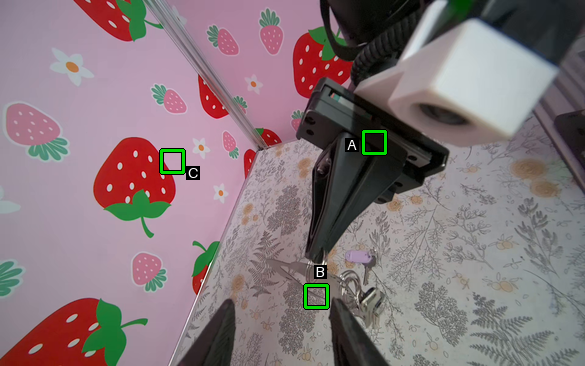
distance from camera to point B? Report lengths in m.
0.392 m
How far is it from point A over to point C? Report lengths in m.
0.571 m
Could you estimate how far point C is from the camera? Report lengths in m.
0.566 m
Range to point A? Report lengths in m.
0.130 m
